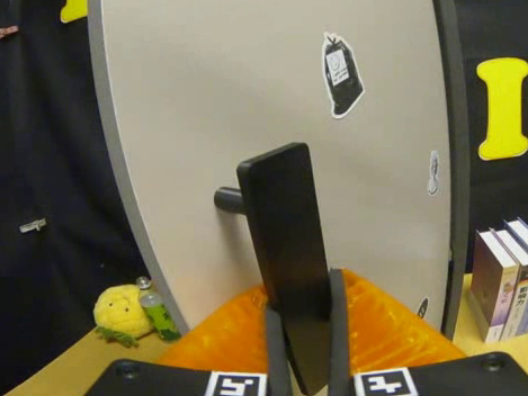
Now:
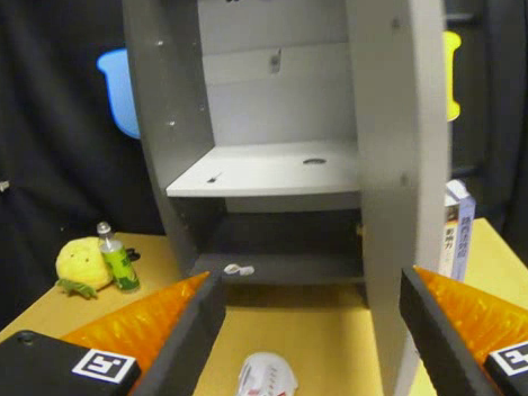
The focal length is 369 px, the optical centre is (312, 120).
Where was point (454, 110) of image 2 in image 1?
[517, 145]
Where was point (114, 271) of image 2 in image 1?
[155, 323]
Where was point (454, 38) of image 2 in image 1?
[517, 64]
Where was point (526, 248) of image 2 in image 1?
out of view
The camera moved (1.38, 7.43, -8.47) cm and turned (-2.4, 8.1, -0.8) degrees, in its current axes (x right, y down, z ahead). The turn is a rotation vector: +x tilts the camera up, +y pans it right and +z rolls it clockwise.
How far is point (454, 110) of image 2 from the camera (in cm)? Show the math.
Match in image 1: (517, 145)
Lens distortion: too large to triangulate
Depth ≈ 99.5 cm
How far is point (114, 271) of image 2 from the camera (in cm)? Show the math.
Match in image 1: (155, 323)
Lens distortion: too large to triangulate
Depth ≈ 63.6 cm
